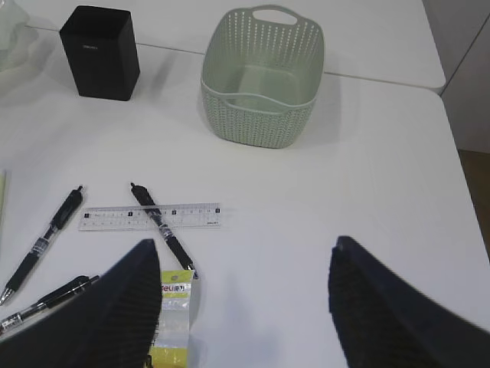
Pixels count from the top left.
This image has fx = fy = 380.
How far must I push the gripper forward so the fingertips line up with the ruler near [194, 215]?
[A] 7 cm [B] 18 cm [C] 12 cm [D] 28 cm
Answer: D
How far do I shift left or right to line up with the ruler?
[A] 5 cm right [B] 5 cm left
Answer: B
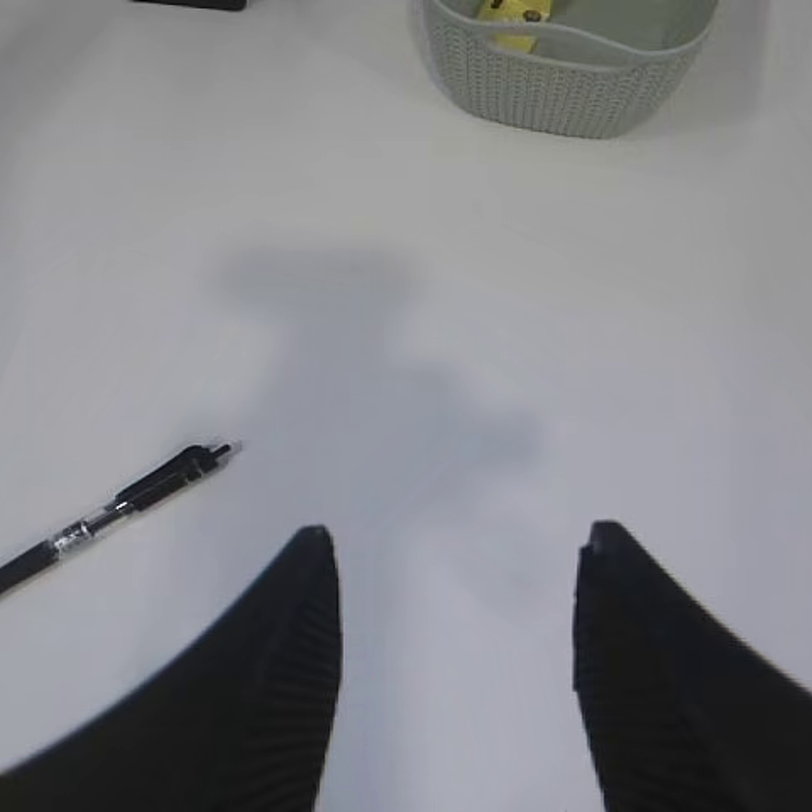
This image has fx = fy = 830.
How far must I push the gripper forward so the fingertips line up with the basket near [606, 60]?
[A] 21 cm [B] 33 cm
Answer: B
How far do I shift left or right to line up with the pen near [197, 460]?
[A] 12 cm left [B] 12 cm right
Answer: A
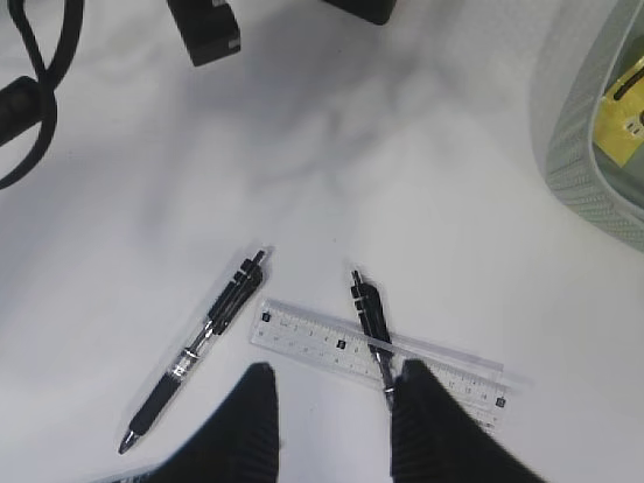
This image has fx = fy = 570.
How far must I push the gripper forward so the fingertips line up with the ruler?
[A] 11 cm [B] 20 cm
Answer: B
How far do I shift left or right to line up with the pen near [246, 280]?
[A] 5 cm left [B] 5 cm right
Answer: A
